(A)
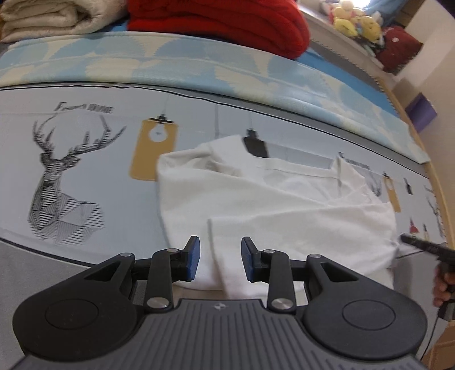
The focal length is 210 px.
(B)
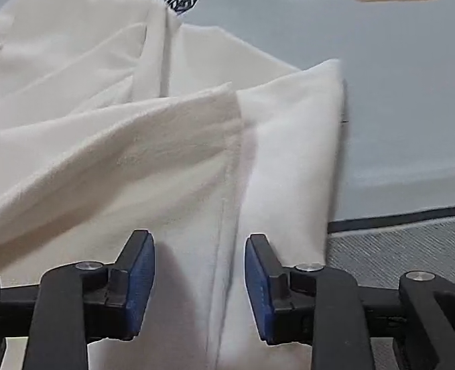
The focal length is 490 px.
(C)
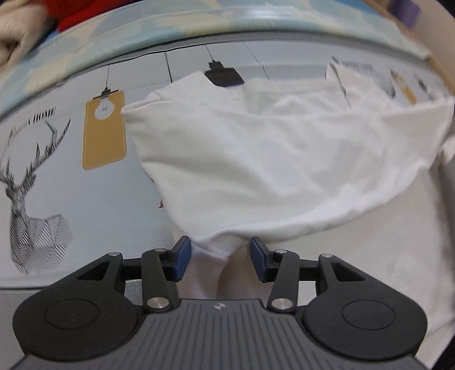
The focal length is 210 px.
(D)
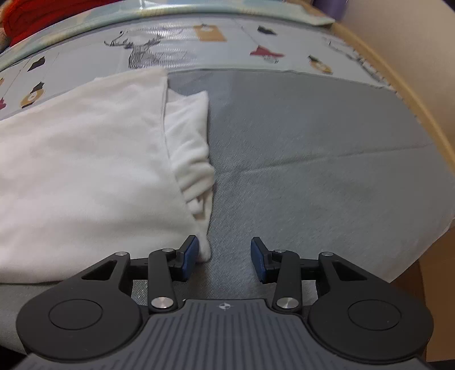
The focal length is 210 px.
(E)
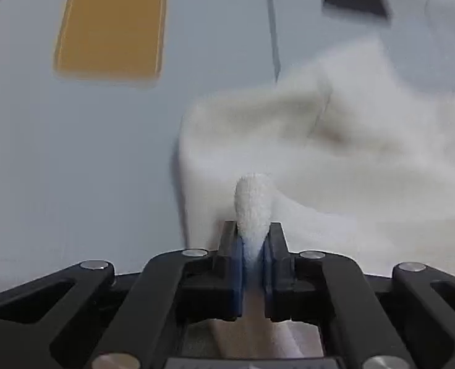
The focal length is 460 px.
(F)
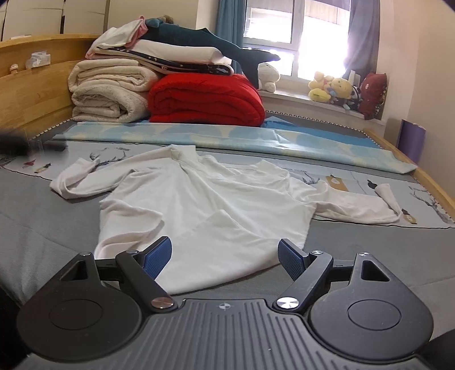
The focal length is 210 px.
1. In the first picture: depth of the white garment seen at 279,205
About 32.2 centimetres from the camera.
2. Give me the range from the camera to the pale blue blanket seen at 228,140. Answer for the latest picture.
82.1 centimetres from the camera.
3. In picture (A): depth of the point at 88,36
38.8 centimetres, roughly.
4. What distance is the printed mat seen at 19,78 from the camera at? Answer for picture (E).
Looks like 21.8 centimetres.
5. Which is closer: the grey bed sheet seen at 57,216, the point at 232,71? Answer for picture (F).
Looks like the grey bed sheet seen at 57,216.
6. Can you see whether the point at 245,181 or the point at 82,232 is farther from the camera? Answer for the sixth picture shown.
I'd go with the point at 245,181.
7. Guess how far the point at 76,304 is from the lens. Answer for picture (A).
Looks like 5.0 centimetres.
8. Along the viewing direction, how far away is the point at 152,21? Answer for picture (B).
24.8 centimetres, roughly.
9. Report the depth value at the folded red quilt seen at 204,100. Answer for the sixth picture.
The camera is 91.5 centimetres from the folded red quilt seen at 204,100.
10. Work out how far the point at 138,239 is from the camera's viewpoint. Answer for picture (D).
The point at 138,239 sits about 18.1 centimetres away.
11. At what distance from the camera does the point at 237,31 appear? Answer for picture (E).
Maybe 26.1 centimetres.
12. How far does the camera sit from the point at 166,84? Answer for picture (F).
88.5 centimetres.
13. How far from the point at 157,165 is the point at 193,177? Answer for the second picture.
Best guess: 1.3 centimetres.
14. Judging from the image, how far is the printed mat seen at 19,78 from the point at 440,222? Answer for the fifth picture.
It's about 22.4 centimetres.
